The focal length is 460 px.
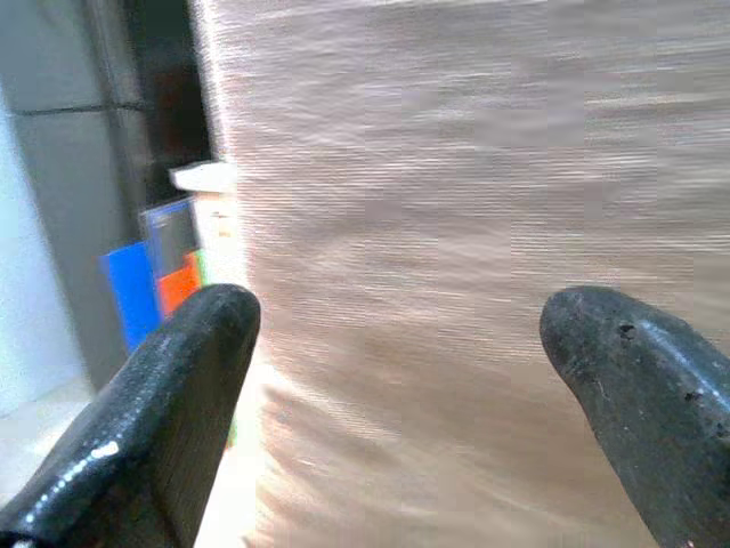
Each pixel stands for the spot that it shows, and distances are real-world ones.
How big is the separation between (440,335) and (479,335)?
0.053 ft

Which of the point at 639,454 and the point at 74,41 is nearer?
the point at 639,454

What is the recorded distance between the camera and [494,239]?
175mm

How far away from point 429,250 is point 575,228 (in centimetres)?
5.4

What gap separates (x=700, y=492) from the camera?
0.061m

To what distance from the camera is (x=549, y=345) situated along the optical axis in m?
0.099

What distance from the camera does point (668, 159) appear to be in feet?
0.492

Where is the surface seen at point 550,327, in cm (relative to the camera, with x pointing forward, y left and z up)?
(9.8, -4.0, -1.2)

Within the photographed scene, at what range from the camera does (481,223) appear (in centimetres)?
17.6

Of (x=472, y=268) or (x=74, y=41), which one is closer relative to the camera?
(x=472, y=268)

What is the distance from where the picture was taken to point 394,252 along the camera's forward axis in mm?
191

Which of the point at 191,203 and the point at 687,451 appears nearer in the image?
the point at 687,451

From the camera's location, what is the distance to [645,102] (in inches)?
5.82

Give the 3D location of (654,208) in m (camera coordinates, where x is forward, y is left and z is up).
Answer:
(0.155, -0.098, 0.021)

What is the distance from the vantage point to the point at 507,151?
0.547 feet

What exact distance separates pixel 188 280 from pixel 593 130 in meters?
0.909

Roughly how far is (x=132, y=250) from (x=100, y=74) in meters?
0.338

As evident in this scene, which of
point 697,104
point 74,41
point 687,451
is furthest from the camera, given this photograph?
point 74,41

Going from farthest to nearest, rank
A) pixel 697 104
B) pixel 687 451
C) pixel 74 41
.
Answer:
pixel 74 41
pixel 697 104
pixel 687 451

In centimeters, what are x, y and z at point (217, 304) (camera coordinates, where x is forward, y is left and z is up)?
(8.5, 2.7, -0.7)

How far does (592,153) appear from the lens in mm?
158

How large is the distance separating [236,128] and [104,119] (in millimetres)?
829

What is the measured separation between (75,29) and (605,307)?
3.538 ft
